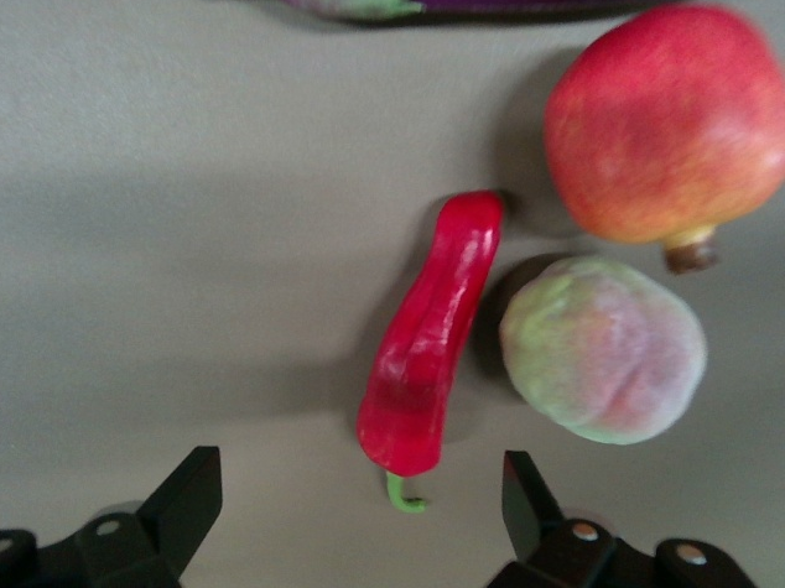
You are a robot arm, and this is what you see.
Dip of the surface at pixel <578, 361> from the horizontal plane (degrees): 33
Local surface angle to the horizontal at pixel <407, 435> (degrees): 6
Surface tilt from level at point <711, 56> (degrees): 30
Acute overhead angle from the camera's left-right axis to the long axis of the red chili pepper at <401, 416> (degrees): 81
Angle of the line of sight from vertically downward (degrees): 20
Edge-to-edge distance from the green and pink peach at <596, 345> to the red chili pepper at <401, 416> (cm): 1.1
